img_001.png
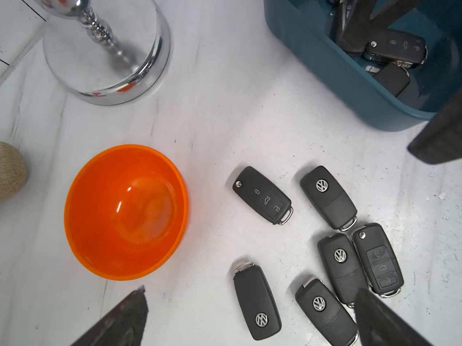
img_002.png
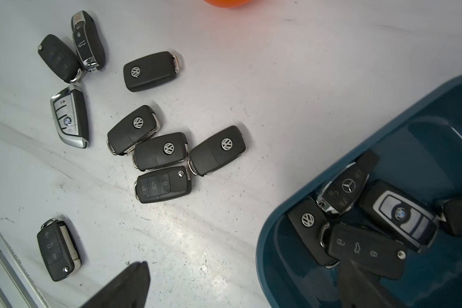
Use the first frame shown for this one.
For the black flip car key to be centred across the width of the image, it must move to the left.
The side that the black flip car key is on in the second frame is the left.
